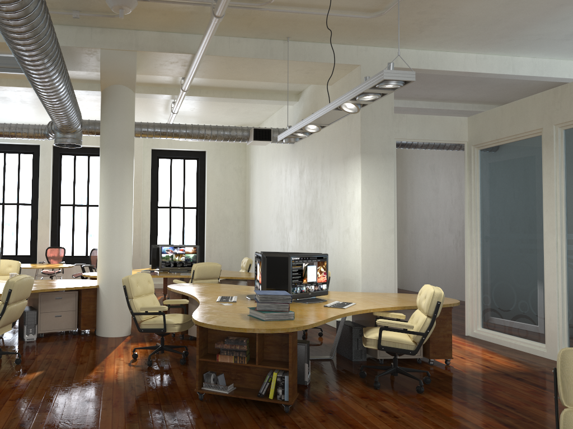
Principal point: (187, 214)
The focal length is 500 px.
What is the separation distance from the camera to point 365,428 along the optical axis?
388 cm

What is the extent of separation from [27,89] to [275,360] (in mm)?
7461

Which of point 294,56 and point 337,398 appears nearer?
point 337,398

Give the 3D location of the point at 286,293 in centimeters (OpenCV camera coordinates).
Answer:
(91, 73, 458)

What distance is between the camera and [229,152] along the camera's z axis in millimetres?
14355

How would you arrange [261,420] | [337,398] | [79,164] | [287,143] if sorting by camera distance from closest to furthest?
[261,420], [337,398], [287,143], [79,164]

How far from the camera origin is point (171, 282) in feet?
37.1

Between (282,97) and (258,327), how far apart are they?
7080 millimetres

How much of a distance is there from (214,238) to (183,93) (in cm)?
621

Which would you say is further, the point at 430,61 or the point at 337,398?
the point at 430,61

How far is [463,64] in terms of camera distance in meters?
7.82

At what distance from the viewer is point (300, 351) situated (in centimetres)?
502

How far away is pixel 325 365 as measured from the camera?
5765 mm

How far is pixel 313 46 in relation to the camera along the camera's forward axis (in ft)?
24.6

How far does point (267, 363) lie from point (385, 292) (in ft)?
12.8

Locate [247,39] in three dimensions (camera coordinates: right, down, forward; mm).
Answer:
(893, -2601, 7358)

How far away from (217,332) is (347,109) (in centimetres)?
275

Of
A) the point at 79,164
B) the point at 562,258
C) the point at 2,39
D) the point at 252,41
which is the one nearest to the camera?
the point at 562,258

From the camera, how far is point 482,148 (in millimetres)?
7545

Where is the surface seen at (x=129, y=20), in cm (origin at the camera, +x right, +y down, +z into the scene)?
(-80, -267, 683)

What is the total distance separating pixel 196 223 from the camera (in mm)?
14457

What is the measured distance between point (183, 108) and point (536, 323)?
25.7 ft

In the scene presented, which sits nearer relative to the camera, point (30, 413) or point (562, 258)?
point (30, 413)
